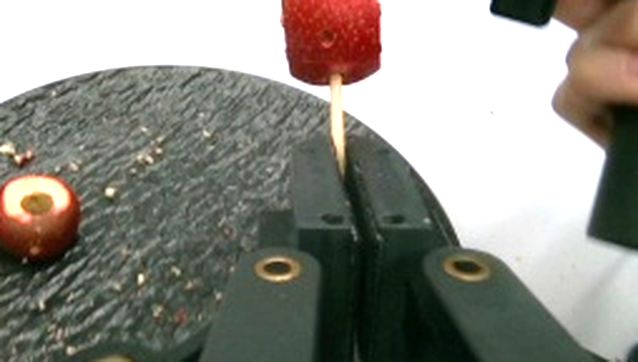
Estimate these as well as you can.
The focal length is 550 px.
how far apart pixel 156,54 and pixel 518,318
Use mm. 276 mm
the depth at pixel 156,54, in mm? 299 mm
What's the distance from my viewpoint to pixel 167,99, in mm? 249 mm
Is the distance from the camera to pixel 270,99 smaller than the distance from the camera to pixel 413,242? no
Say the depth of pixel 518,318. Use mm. 64 mm
